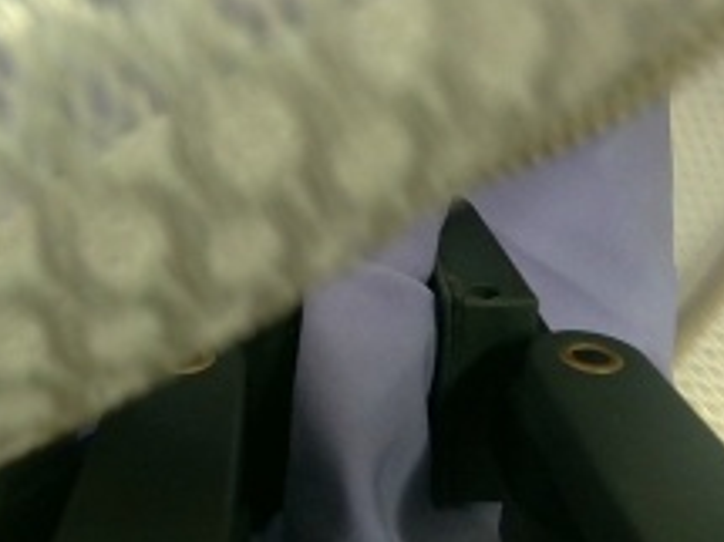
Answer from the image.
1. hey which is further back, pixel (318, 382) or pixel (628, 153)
pixel (628, 153)
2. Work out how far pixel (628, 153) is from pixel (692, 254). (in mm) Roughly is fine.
approx. 52 mm
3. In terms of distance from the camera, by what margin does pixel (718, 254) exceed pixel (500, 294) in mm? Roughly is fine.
approx. 97 mm
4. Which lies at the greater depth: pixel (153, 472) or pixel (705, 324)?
pixel (705, 324)
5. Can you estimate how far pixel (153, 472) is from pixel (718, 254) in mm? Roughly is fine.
approx. 163 mm
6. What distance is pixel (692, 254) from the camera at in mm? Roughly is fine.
approx. 183 mm
